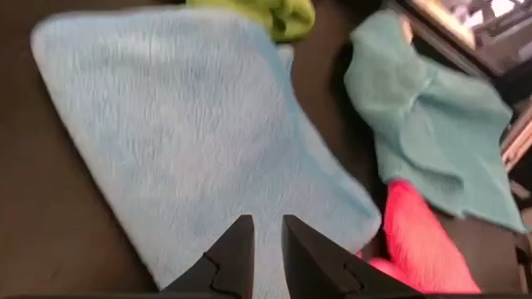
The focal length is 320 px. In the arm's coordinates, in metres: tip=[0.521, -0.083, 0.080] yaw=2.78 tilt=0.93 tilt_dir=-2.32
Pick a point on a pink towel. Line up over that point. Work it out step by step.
Pink towel: pixel (427, 265)
Where the gripper would land: (197, 269)
Offset right in the picture ≈ 0.158 m
Offset up in the picture ≈ 0.013 m
Picture right, in the arm's axes = (cos(yaw), sin(yaw)) = (cos(2.78), sin(2.78)) = (-0.935, 0.354)
Picture up, in the arm's axes = (-sin(yaw), cos(yaw)) = (-0.354, -0.935)
Move = offset right × picture right + offset up × picture up = 0.158 × (-0.935, 0.354) + 0.013 × (-0.354, -0.935) = (-0.152, 0.044) m
Goal = tip + move = (0.521, -0.083) + (-0.152, 0.044) = (0.369, -0.039) m
Length of the move = √((-0.152)² + 0.044²) = 0.158 m
Lined up to begin with (within 0.02 m)? 0.158 ≥ 0.02, so no
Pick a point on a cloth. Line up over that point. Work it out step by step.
Cloth: pixel (200, 143)
Where the gripper would land: (197, 269)
Offset right in the picture ≈ -0.006 m
Offset up in the picture ≈ 0.073 m
Picture right, in the arm's axes = (cos(yaw), sin(yaw)) = (cos(2.78), sin(2.78)) = (-0.935, 0.354)
Picture up, in the arm's axes = (-sin(yaw), cos(yaw)) = (-0.354, -0.935)
Move = offset right × picture right + offset up × picture up = -0.006 × (-0.935, 0.354) + 0.073 × (-0.354, -0.935) = (-0.020, -0.070) m
Goal = tip + move = (0.521, -0.083) + (-0.020, -0.070) = (0.501, -0.153) m
Length of the move = √((-0.020)² + (-0.070)²) = 0.073 m
Lined up to begin with (within 0.02 m)? 0.073 ≥ 0.02, so no
